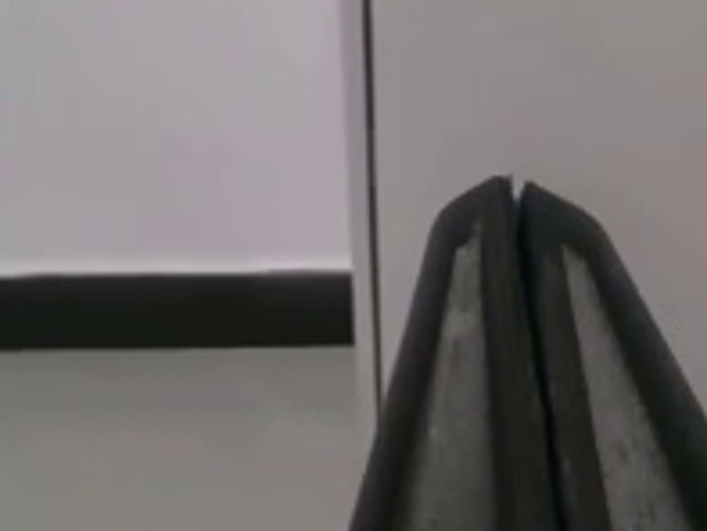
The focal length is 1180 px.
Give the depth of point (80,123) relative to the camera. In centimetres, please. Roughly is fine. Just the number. 96
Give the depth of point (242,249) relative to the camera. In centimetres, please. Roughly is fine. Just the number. 103
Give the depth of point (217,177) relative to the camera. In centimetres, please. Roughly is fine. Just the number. 99
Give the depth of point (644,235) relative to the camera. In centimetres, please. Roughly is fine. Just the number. 64
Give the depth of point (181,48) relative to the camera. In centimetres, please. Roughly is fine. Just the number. 92
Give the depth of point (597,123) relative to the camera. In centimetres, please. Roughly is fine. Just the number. 59
